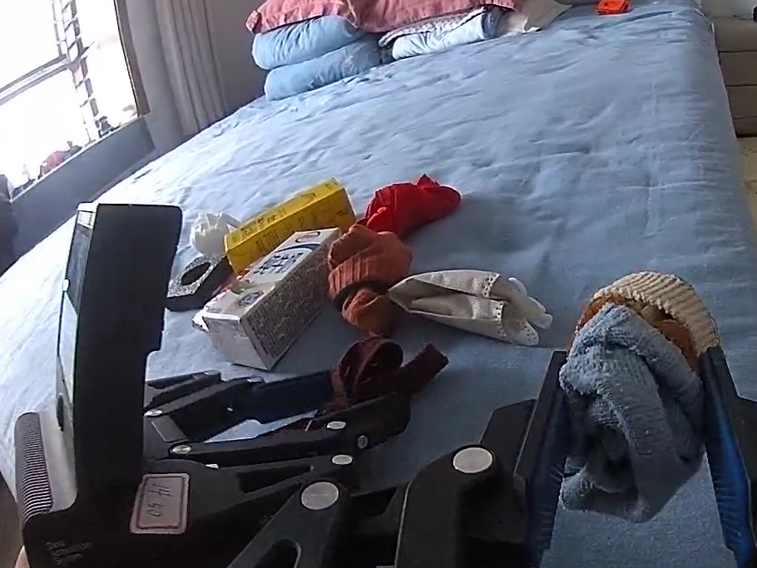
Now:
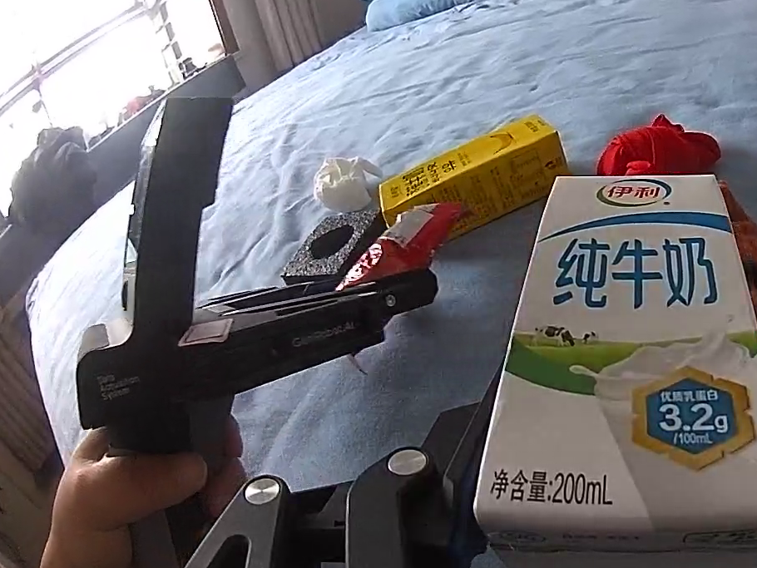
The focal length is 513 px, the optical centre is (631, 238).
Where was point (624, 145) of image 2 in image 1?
[378, 198]
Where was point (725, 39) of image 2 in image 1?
[528, 108]
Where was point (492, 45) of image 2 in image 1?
[354, 118]
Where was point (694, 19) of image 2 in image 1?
[514, 91]
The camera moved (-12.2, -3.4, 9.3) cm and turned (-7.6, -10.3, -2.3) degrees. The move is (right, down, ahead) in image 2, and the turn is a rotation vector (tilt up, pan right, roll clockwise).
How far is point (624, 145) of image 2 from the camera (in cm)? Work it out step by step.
Same point in image 1: (378, 198)
Lens distortion: too large to triangulate
Estimated depth ≈ 28.6 cm
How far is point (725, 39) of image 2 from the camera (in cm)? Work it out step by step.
Same point in image 1: (528, 108)
Lens distortion: too large to triangulate
Estimated depth ≈ 56.1 cm
